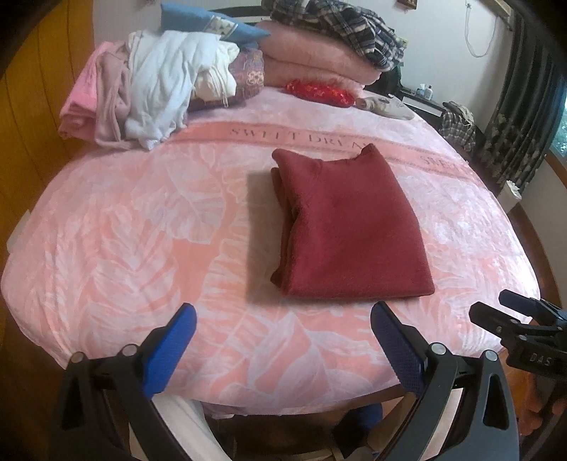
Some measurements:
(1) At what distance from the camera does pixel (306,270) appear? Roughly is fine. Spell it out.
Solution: two hundred forty-six millimetres
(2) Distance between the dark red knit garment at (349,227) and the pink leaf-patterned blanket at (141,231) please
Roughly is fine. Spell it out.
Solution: three hundred thirty-seven millimetres
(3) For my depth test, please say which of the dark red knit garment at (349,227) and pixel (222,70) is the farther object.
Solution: pixel (222,70)
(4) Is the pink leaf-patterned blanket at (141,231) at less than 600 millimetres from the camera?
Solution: yes
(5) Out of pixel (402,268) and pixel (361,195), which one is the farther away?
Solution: pixel (361,195)
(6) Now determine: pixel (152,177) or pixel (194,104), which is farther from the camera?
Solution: pixel (194,104)
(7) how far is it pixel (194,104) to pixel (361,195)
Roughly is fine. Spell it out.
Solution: six hundred ten millimetres
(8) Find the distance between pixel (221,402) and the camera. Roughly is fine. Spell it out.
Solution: one hundred ninety-two millimetres
